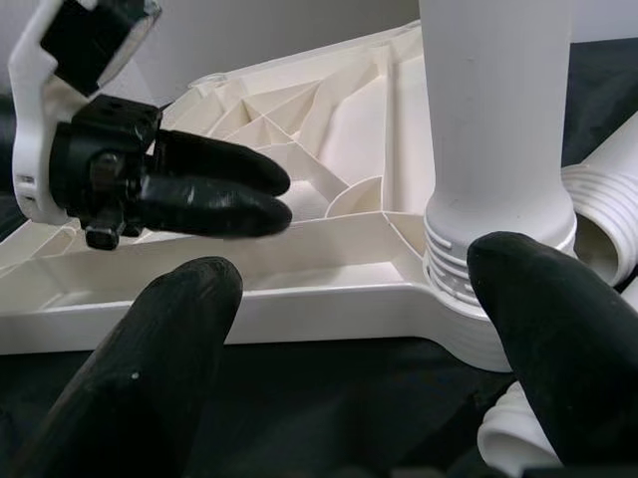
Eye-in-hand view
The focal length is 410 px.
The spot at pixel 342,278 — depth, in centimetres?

Close to 21.1 cm.

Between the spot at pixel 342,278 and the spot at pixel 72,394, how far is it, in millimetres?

They're about 162 mm apart.

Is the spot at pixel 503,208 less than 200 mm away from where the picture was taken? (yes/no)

Yes.

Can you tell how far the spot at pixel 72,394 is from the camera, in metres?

I'd estimate 0.056 m.

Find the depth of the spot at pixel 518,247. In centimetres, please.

8.5 cm or so.

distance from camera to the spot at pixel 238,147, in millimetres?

It's 227 mm away.

